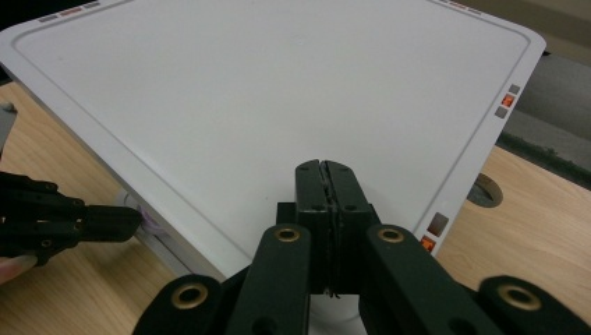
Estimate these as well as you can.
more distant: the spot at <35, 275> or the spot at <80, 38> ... The spot at <35, 275>.
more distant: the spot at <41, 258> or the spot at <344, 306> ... The spot at <41, 258>.
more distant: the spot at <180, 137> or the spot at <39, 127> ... The spot at <39, 127>.
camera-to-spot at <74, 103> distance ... 13.4 cm.
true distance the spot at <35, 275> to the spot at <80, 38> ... 20.5 cm.
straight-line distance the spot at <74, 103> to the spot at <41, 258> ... 13.1 cm.
